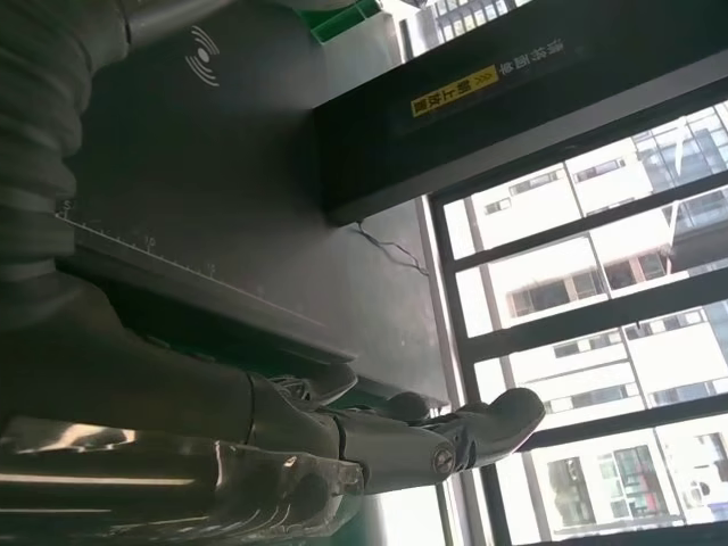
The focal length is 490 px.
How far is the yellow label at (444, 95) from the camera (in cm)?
49.0
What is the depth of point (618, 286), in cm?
302.2
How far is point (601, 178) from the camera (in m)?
3.32
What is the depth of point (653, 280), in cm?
292.7
